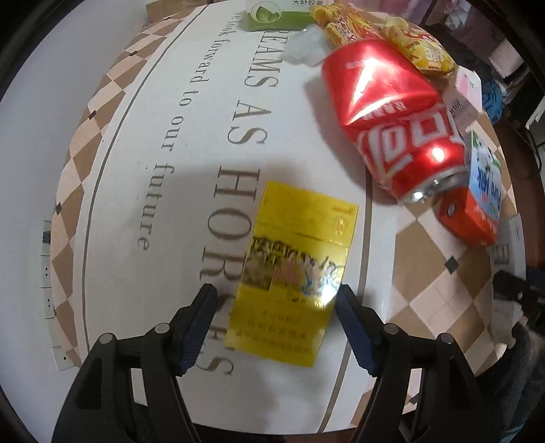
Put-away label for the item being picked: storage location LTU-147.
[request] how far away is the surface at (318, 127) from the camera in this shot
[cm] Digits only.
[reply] 12.8
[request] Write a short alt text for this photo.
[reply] A black two-fingered gripper reaches over a yellow item on a white surface printed with words, with a red can and snack packaging nearby.
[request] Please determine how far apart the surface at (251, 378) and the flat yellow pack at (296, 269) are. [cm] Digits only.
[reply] 7.7
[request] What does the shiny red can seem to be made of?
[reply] Metal
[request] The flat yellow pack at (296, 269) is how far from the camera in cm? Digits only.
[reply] 10.5
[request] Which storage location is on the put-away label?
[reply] The storage location on the label is LTU-147.
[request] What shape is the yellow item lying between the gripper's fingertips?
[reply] It is rectangular.
